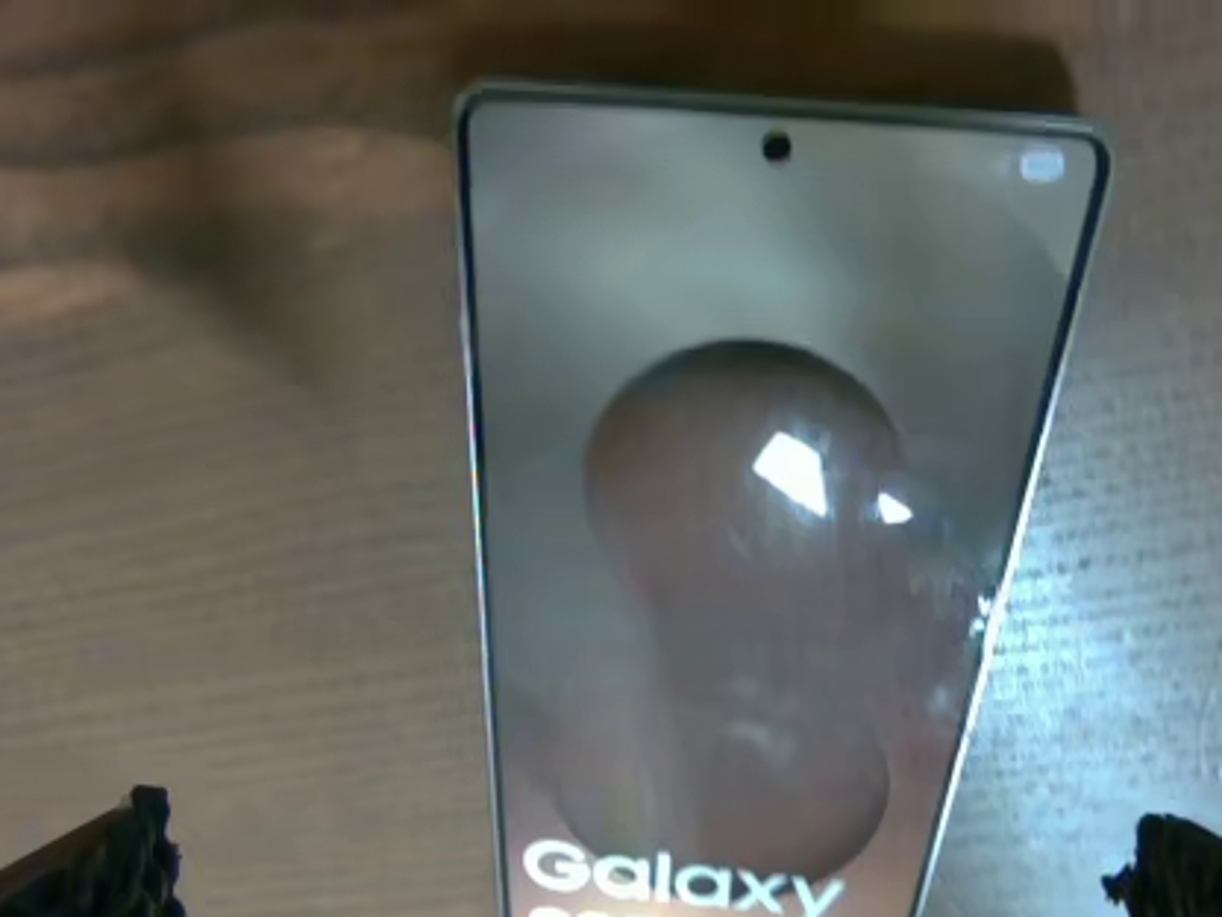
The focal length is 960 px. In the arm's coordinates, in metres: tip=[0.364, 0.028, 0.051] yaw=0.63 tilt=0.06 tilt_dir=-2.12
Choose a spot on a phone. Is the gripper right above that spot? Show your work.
Phone: pixel (759, 589)
Spot straight below the gripper: (690, 586)
Error right in the image ≈ 0.010 m
Error up in the image ≈ 0.000 m
Image right, in the arm's axes = (cos(yaw), sin(yaw)) = (cos(0.63), sin(0.63)) = (0.808, 0.589)
Image up, in the arm's axes = (-sin(yaw), cos(yaw)) = (-0.589, 0.808)
Move = error right · image right + error up · image up = 0.010 · (0.808, 0.589) + 0.000 · (-0.589, 0.808) = (0.008, 0.006) m
New position = tip + move = (0.364, 0.028) + (0.008, 0.006) = (0.372, 0.034) m
Distance to move = √(0.008² + 0.006²) = 0.010 m
Lined up (within 0.02 m)? 0.010 < 0.02, so yes
